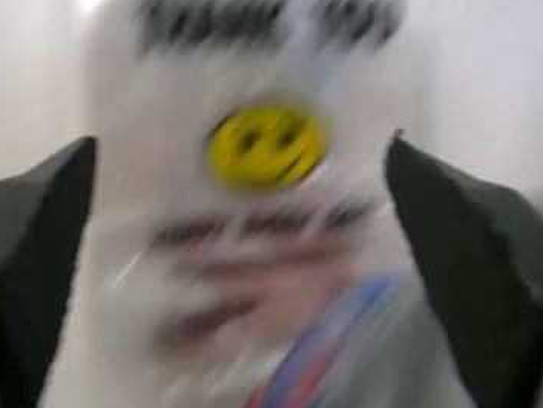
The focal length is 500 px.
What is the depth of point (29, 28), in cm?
38.3
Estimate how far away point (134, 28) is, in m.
0.379
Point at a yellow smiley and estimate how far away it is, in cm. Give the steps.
Location: (269, 146)
Edges: (209, 146), (327, 146)
Apparent span = 327 − 209 = 118 px
True span ≈ 11.2 cm
Distance = focal length × true span / apparent span = 500 × 11.2 / 118 = 47.5 cm
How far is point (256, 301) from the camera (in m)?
0.473
